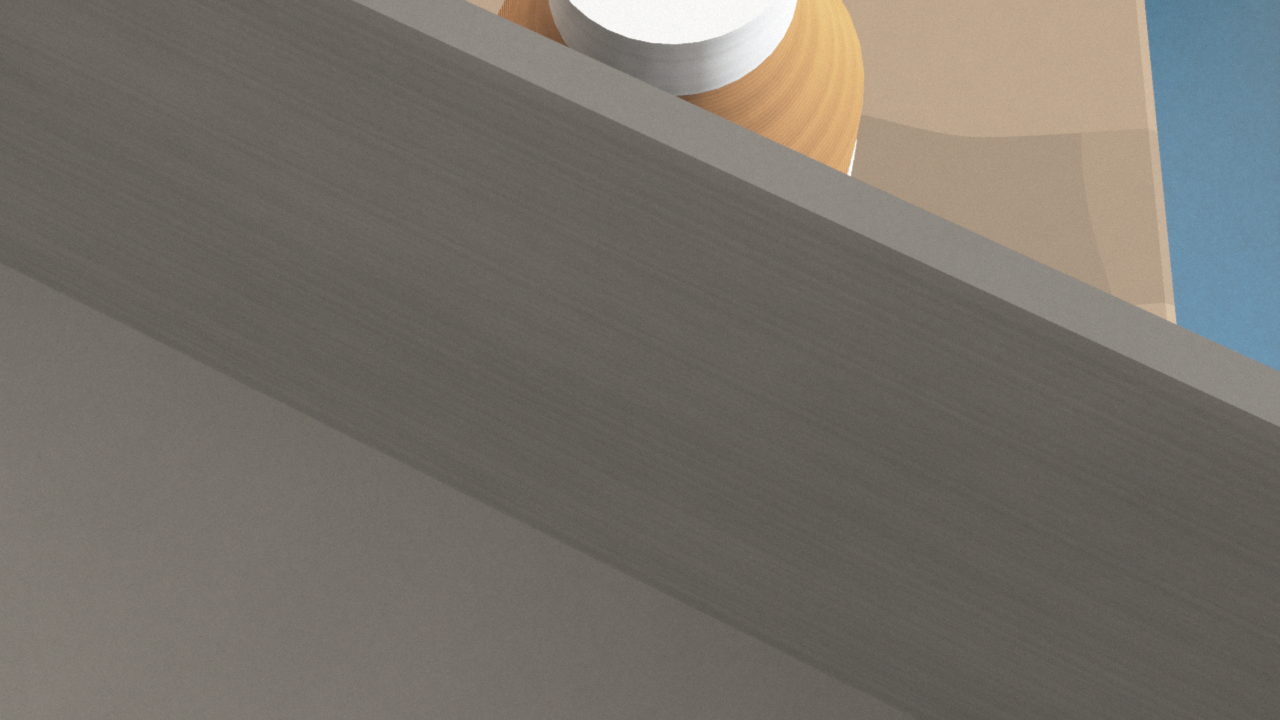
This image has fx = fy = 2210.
From the lens, the spot at pixel column 1094, row 230 is about 37 centimetres away.
The real-world distance between the spot at pixel column 1199, row 665 and the spot at pixel column 1094, row 230 is approximately 14 centimetres.
The additional distance from the camera to the spot at pixel column 846, row 0, beyond the spot at pixel column 1199, row 665, is 14 centimetres.
The nearer to the camera, of the spot at pixel column 1147, row 488 and the spot at pixel column 371, row 705, is the spot at pixel column 1147, row 488.
From where the picture was taken, the spot at pixel column 290, row 567 is about 35 centimetres away.
The range from the camera to the spot at pixel column 676, row 562 is 33 centimetres.
